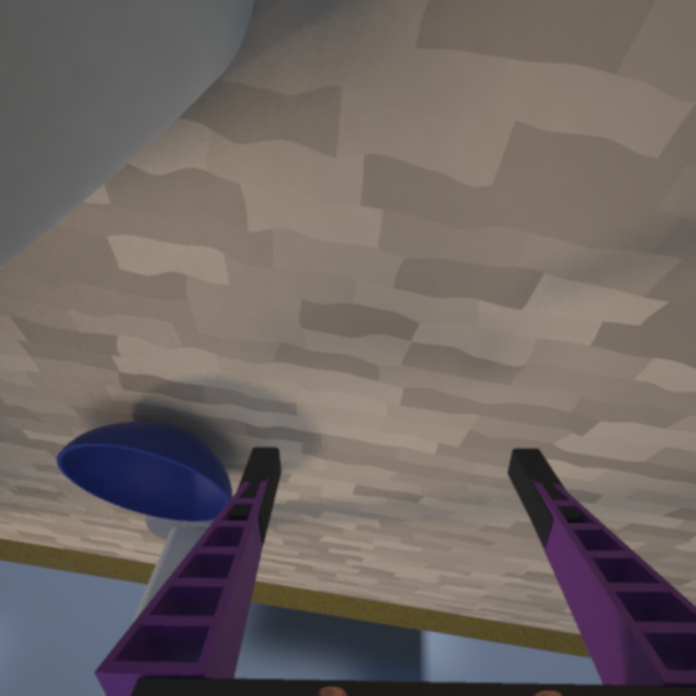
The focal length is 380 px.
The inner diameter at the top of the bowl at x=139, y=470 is 96 millimetres.
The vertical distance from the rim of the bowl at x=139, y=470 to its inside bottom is 31 millimetres.
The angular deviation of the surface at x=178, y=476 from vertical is 52°.
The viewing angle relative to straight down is 46°.
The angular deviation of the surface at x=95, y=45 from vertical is 2°.
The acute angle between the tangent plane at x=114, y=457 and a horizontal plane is 42°.
